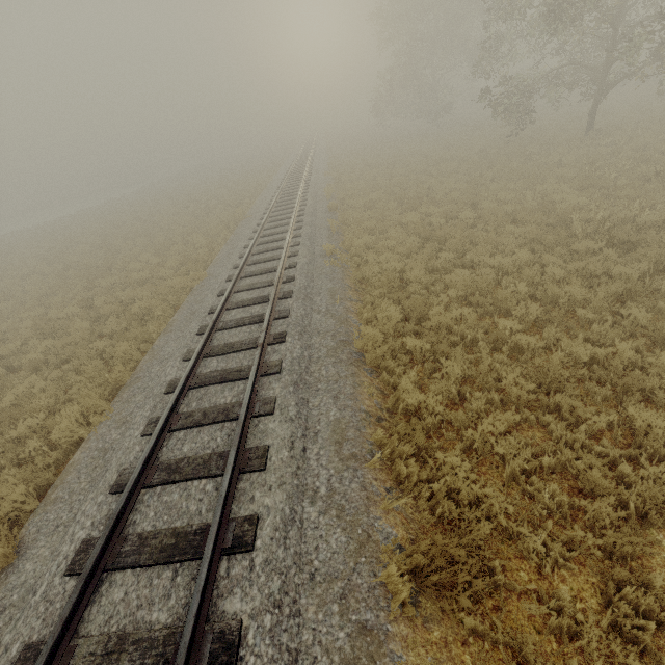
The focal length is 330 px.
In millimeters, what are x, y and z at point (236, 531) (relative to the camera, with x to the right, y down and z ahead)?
(-1216, 2518, 4207)

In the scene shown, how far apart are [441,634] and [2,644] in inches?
196

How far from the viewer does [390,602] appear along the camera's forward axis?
140 inches

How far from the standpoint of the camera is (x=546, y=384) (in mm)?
5879

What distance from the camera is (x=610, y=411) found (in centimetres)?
488

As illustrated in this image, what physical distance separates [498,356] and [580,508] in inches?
111

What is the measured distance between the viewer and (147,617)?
3.68 meters

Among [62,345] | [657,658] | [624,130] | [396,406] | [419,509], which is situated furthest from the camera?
[624,130]

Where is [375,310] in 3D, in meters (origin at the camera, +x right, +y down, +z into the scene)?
(1.08, -0.56, 8.34)

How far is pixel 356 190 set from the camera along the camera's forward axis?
19078mm

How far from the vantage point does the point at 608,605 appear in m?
3.47

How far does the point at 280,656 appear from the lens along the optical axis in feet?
10.6

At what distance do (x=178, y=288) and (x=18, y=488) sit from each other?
27.1ft

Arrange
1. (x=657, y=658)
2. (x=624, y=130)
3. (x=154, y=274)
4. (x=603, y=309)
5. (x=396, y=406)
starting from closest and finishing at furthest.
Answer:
(x=657, y=658)
(x=396, y=406)
(x=603, y=309)
(x=154, y=274)
(x=624, y=130)

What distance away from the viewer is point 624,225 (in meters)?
9.37

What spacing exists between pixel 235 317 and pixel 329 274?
3269 millimetres

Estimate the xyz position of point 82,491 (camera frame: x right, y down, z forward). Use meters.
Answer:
(-4.12, 2.63, 5.48)

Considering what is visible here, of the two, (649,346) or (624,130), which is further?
(624,130)

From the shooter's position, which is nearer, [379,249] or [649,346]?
[649,346]

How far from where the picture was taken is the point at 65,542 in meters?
4.68

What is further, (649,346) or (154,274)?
(154,274)
